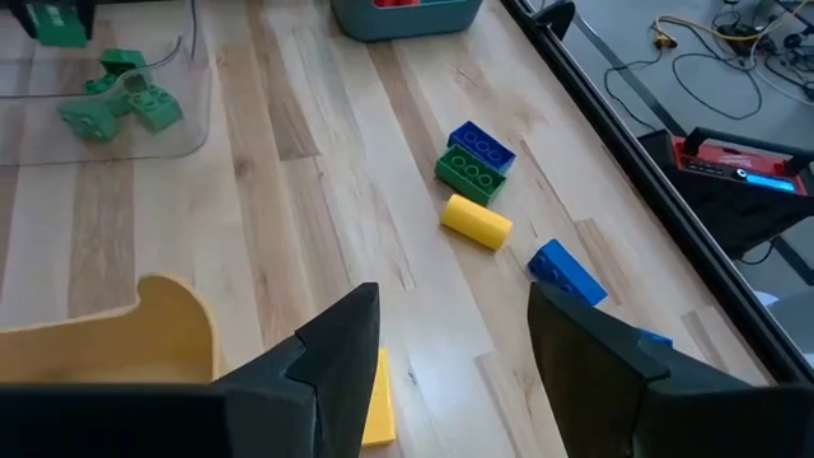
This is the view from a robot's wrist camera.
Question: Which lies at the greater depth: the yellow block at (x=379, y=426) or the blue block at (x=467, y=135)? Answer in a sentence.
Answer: For the yellow block at (x=379, y=426) versus the blue block at (x=467, y=135), the deeper object is the blue block.

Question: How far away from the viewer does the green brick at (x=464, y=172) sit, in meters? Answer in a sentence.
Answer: The range from the camera to the green brick at (x=464, y=172) is 0.405 meters.

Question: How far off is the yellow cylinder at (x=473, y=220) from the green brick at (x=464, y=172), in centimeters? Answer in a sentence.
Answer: The distance from the green brick at (x=464, y=172) to the yellow cylinder at (x=473, y=220) is 5.9 centimeters.

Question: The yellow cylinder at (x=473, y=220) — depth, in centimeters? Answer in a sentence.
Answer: The camera sees the yellow cylinder at (x=473, y=220) at a depth of 37.1 centimeters.

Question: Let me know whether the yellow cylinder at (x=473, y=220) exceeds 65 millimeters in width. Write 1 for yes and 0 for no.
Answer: 0

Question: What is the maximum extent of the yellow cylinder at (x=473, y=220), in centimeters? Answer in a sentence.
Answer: The length of the yellow cylinder at (x=473, y=220) is about 5.9 centimeters.

